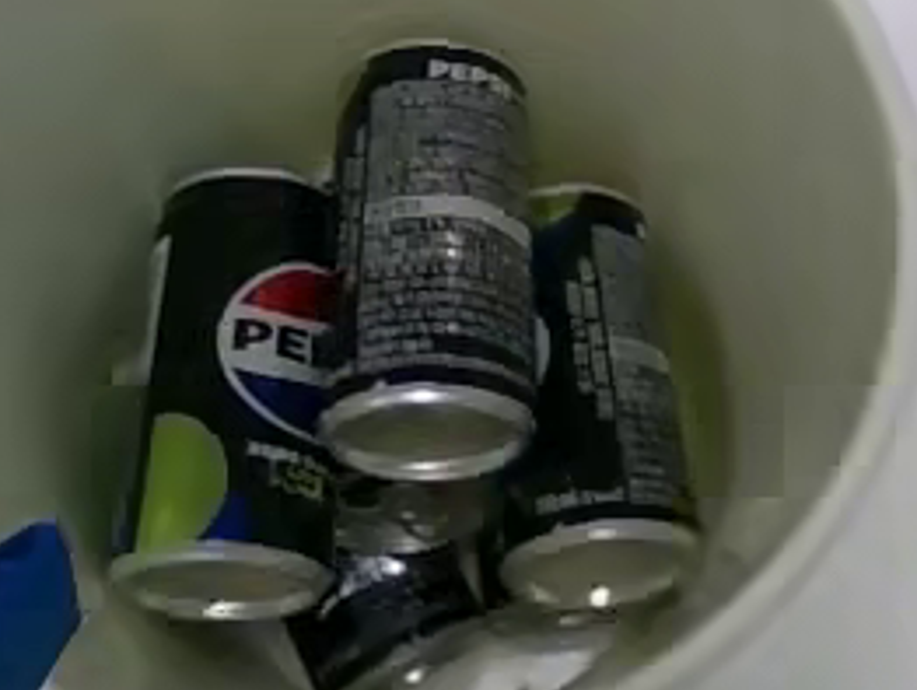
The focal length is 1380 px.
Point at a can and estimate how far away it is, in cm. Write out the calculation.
Position in the image: (229, 485)
Opposite edges: (216, 618), (257, 168)
Size in the image = sqrt((257 - 216)^2 + (618 - 168)^2) = 452 px
Physical size ≈ 11.1 cm
Depth = focal length * physical size / size in the image = 1380 * 11.1 / 452 = 33.9 cm
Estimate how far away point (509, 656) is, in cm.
39.7
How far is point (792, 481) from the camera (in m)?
0.27
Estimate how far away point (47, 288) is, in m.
0.33
